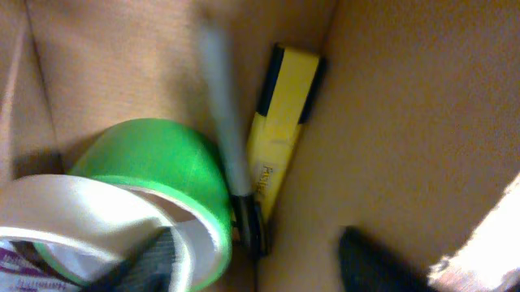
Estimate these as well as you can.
Query: To hold on to the green roll with a single half-width crop, which side should I cut away, left or right?
Result: Right.
Query: Of the left or right border of the picture, which does the green roll sit nearer to?
Result: Left.
